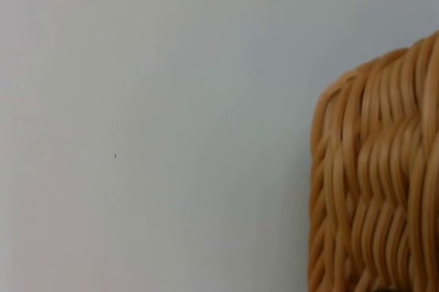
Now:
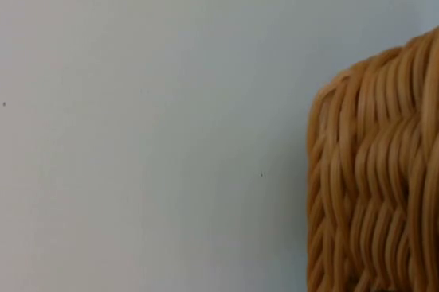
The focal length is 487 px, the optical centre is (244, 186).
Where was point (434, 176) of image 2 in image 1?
moved
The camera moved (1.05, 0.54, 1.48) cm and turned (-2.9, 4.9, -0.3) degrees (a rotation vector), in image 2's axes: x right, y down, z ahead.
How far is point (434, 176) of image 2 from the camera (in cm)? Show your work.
In image 1: it moved, so can't triangulate
Depth by eye ≈ 9.9 cm
